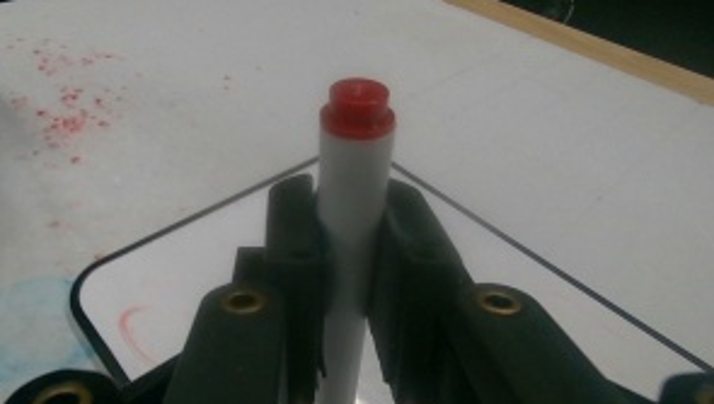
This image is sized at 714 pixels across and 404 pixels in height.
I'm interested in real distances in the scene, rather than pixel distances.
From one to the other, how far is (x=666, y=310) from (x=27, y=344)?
9.42 inches

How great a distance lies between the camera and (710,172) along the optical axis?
11.91 inches

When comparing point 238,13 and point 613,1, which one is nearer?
point 238,13

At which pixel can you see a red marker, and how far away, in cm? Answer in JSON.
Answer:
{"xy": [347, 267], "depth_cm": 9.0}

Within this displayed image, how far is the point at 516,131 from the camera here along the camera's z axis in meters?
0.310

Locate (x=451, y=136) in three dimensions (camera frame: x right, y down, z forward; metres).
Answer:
(0.051, -0.036, 0.298)

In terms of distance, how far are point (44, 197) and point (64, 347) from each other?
0.083 meters

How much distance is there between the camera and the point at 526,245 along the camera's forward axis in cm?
23.8

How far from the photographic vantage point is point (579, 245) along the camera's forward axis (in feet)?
0.798

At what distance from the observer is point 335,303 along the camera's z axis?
9.4 centimetres

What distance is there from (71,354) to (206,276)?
0.053 metres

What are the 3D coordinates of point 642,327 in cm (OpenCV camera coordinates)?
(10.6, 4.7, 20.9)

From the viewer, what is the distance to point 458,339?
0.071 m

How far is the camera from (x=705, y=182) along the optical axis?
11.62 inches

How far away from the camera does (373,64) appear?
0.353 m

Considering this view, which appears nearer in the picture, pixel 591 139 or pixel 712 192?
pixel 712 192

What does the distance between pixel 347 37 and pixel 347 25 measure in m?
0.020

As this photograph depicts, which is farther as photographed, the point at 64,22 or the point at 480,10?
the point at 480,10
